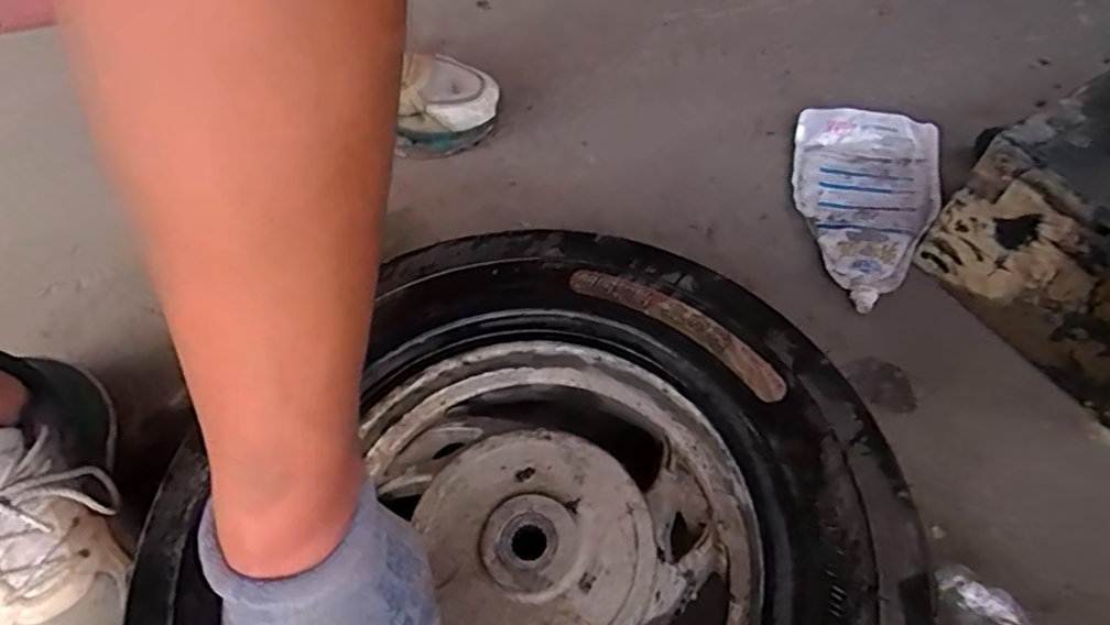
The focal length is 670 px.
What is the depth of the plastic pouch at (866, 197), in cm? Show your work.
Edge pixels: (863, 109), (863, 313)
Physical size ~ 16.2 cm
Apparent size = 313 - 109 = 204 px
Depth = focal length * physical size / apparent size = 670 * 16.2 / 204 = 53.2 cm
